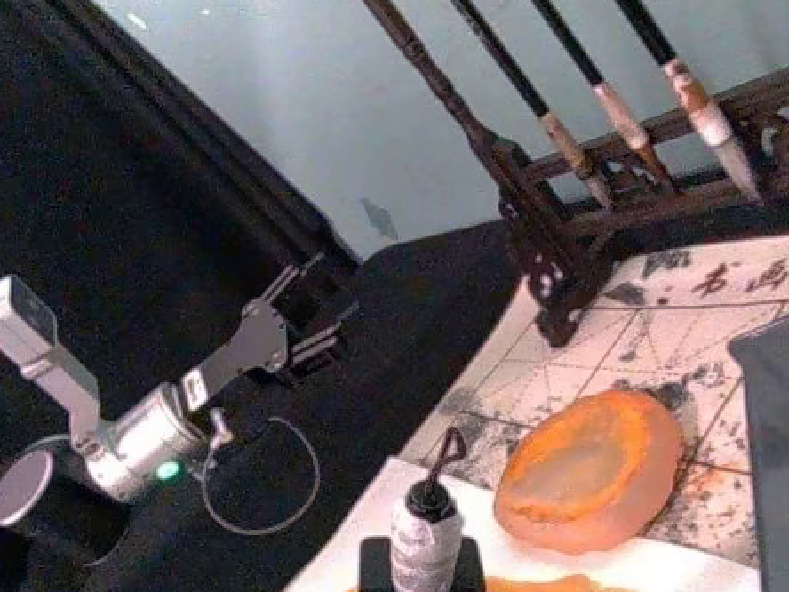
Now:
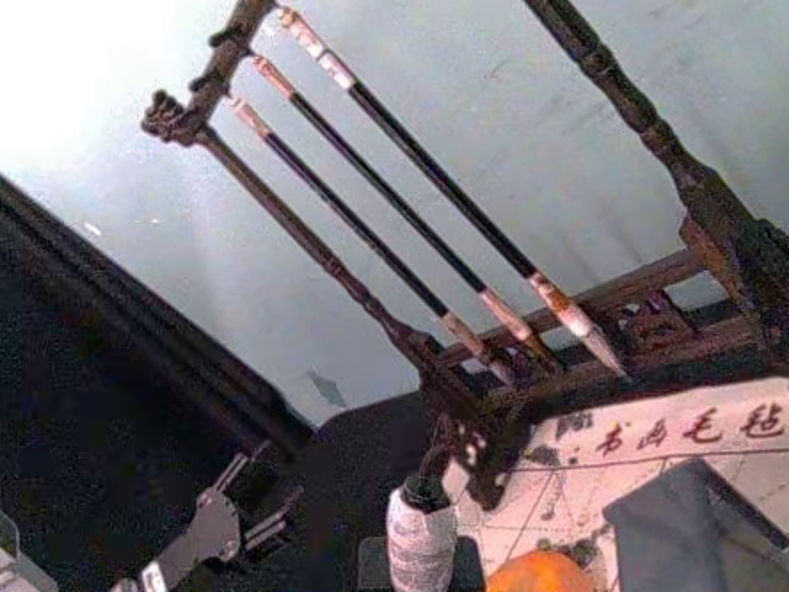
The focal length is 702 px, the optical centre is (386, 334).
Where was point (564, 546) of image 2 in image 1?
[647, 388]
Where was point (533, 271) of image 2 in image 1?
[672, 56]
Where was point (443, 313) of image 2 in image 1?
[542, 113]
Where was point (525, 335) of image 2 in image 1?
[639, 143]
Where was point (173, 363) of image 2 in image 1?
[217, 178]
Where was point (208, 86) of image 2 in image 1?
out of view
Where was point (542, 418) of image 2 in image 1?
[628, 255]
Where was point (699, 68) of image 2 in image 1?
out of view
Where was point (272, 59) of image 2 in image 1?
out of view
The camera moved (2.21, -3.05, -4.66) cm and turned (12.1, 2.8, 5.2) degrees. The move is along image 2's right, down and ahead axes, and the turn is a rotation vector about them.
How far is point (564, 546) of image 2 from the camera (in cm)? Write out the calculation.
In image 1: (647, 388)
Lens distortion: small
Without the rotation = (647, 388) rotated by (-12.1, -2.8, -5.2) degrees = (628, 516)
Shift in x = 628 - 564 = 64 px
Pixels from centre = 628 - 386 = 242 px
Depth = (focal length * move right - pixels from centre * move ahead) / shift = (702 * 2.21 - 242 * (-4.66)) / 64 = (1551.42 - (-1127.72)) / 64 = 2679.14 / 64 = 41.9 cm
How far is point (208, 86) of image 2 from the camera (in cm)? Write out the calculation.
In image 1: out of view, so can't triangulate
Depth ~ 41.3 cm
